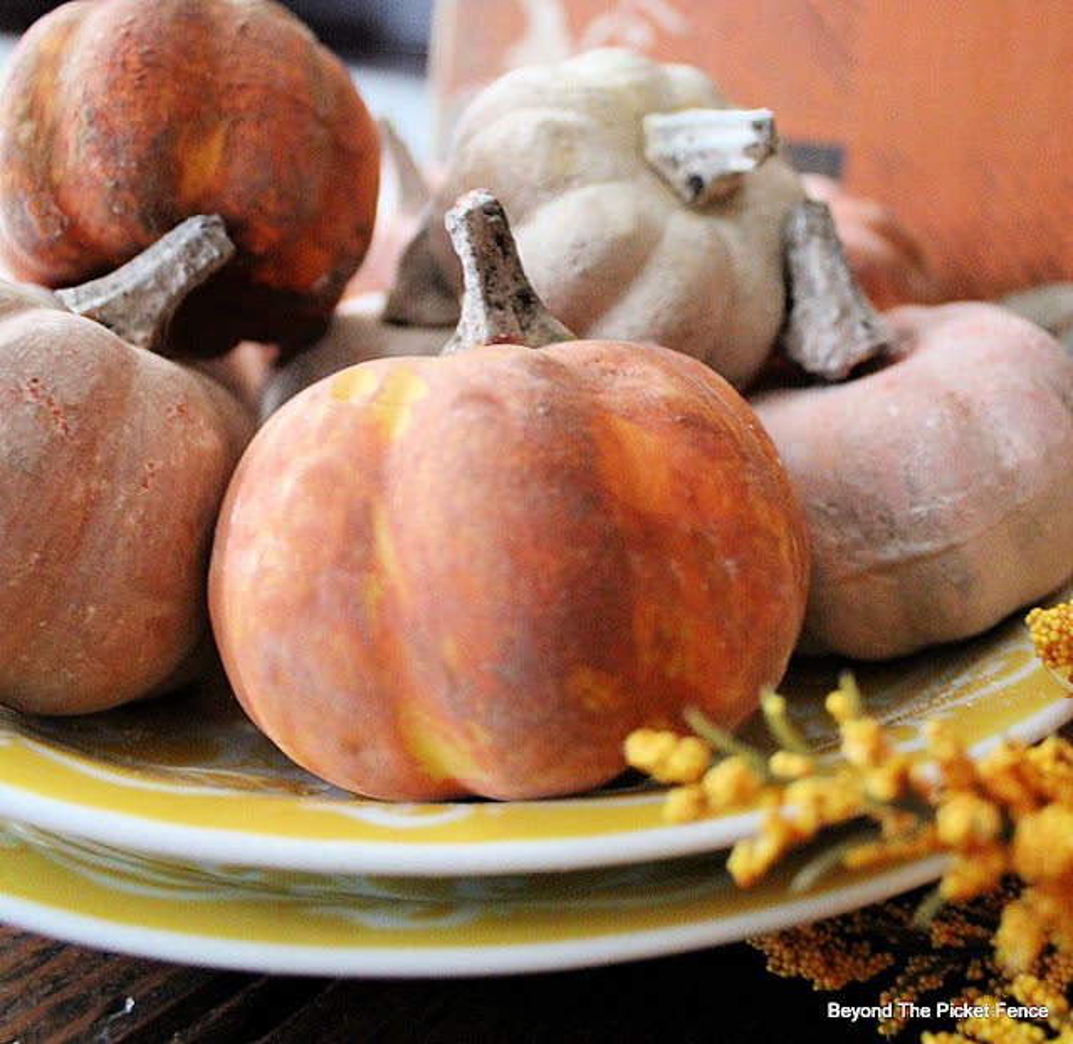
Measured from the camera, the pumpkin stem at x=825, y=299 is 277 mm away.
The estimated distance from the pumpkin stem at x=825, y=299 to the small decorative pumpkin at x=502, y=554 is 107 mm.
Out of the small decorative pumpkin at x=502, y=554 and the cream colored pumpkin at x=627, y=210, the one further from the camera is the cream colored pumpkin.
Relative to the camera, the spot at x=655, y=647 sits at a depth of 198 mm.
